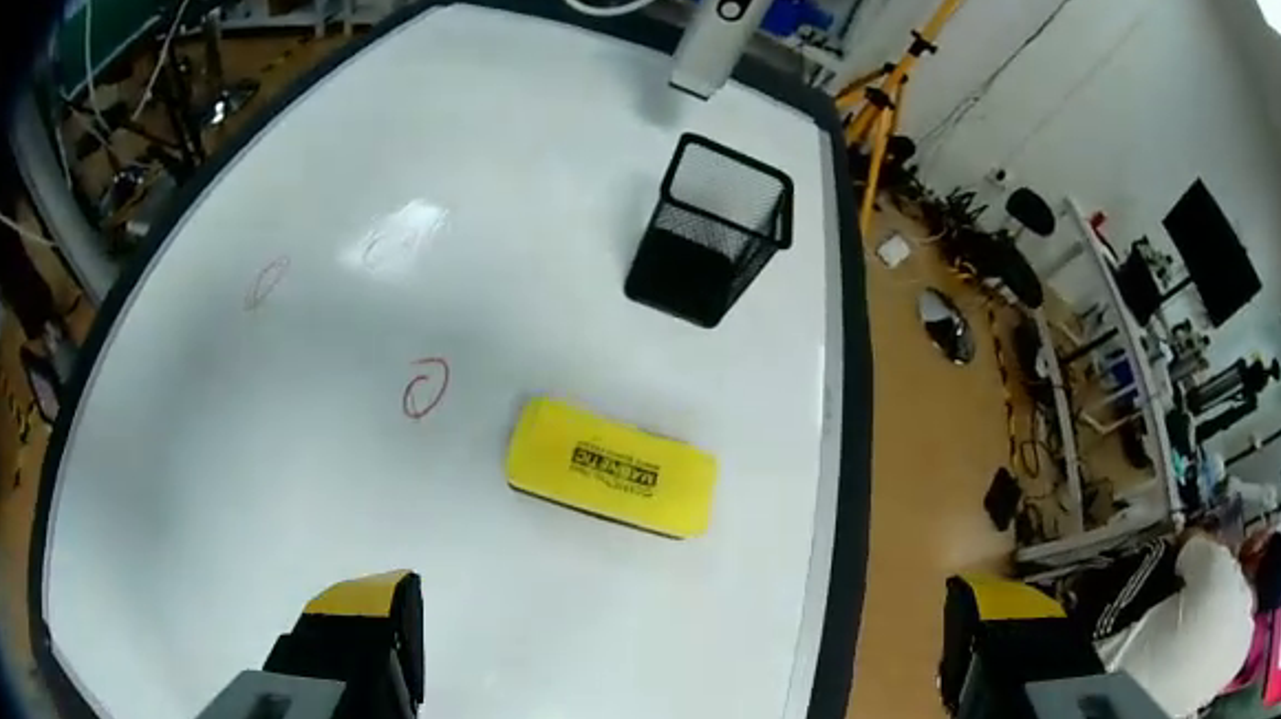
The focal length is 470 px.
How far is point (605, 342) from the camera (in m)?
0.294
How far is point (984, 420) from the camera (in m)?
1.656
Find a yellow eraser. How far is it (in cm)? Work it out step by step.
Location: (591, 464)
Opposite edges: (512, 436), (711, 503)
Apparent size = √((711 − 512)² + (503 − 436)²) = 210 px
Actual size ≈ 11.0 cm
Depth = focal length × actual size / apparent size = 470 × 11.0 / 210 = 24.6 cm
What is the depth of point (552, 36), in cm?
45.3
